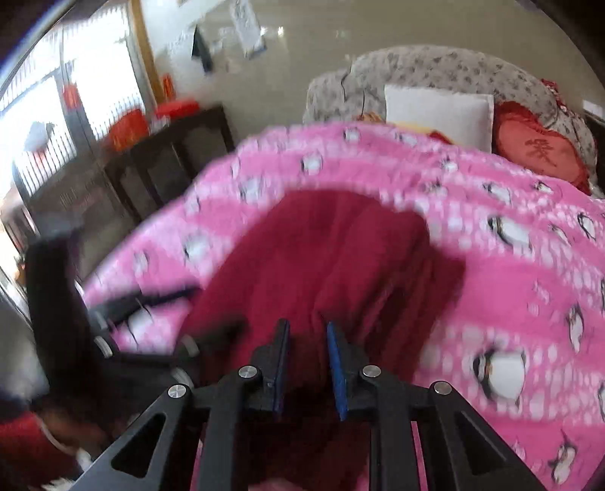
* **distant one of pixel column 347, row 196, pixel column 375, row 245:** pixel column 347, row 196
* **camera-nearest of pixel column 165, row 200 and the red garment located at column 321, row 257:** the red garment located at column 321, row 257
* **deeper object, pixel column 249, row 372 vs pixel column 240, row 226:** pixel column 240, row 226
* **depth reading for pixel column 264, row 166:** 37.2 cm
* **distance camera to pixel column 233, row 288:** 17.6 cm
